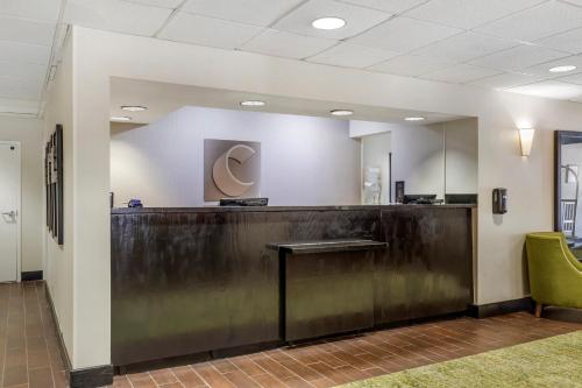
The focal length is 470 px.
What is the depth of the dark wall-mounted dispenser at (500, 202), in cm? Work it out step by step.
Edges: (499, 187), (499, 214)
Physical size ≈ 29.5 cm
Size in pixels = 214 − 187 = 27 px
Depth = focal length × physical size ÷ size in pixels = 470 × 29.5 ÷ 27 = 513.5 cm
